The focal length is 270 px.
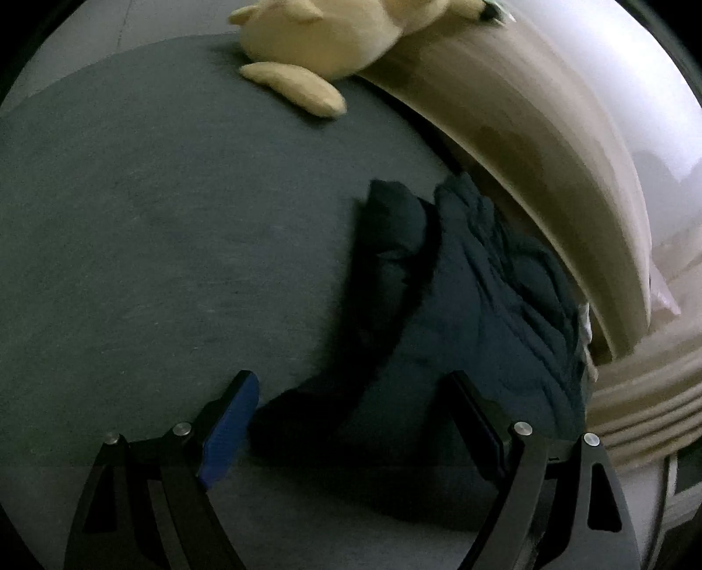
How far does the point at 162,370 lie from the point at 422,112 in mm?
449

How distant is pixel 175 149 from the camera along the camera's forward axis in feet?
0.397

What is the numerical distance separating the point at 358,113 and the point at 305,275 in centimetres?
25.0

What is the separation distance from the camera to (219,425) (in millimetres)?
74

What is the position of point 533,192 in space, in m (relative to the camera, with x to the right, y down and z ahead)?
(0.307, -0.178, 0.356)

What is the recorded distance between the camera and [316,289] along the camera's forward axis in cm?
14.7

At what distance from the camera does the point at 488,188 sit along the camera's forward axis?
1.381 feet

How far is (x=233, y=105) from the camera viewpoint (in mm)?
161

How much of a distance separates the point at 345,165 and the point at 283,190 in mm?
74

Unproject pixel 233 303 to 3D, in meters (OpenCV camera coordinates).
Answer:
(-0.056, 0.003, 0.118)

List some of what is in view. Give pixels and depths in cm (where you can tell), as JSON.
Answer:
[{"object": "dark garment", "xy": [461, 316]}, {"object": "headboard", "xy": [548, 175], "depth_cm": 32.6}]

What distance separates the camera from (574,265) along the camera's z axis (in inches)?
15.82

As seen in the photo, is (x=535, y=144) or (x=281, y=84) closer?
(x=281, y=84)

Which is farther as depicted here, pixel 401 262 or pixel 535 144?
pixel 535 144

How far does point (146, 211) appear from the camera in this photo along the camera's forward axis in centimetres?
10.3

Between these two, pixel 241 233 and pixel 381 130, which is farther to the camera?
pixel 381 130

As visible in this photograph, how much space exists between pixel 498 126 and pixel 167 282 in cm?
45.6

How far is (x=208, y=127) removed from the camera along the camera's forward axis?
0.140 meters
